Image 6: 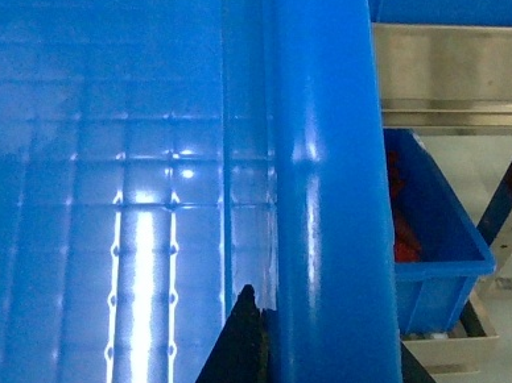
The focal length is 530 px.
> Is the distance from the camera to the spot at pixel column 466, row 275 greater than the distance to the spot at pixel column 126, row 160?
Yes.
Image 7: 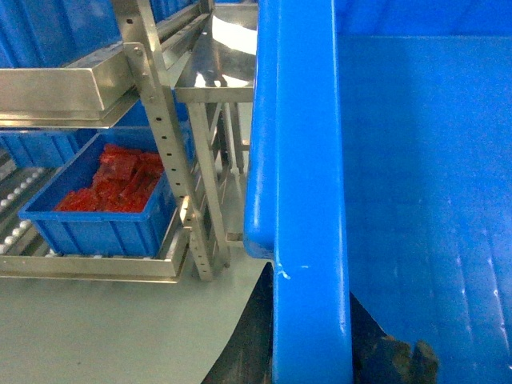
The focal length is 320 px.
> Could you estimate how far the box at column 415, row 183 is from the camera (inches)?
Its depth is about 9.6 inches.
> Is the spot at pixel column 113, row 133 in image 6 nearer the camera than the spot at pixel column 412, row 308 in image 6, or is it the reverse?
The spot at pixel column 113, row 133 in image 6 is nearer the lens.
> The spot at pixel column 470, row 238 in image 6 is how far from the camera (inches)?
The spot at pixel column 470, row 238 in image 6 sits about 33.8 inches away.
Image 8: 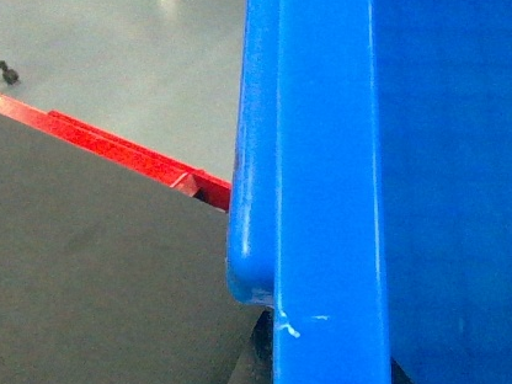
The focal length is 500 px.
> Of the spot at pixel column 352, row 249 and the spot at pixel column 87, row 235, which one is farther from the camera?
Farther: the spot at pixel column 87, row 235
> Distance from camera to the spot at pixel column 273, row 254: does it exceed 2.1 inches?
Yes.
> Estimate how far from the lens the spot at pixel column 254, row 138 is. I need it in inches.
The spot at pixel column 254, row 138 sits about 3.2 inches away.
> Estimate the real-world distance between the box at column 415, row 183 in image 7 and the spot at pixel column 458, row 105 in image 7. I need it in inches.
That's roughly 3.1 inches.
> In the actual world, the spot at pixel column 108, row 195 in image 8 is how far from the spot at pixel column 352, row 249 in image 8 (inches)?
17.9 inches
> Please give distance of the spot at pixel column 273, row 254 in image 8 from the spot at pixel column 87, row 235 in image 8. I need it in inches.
About 16.5 inches apart.
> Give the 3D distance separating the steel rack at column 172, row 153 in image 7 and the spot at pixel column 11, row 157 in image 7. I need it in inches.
Around 37.9 inches.
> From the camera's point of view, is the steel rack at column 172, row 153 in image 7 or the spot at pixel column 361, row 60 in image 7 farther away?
The steel rack at column 172, row 153 in image 7, I'd say.
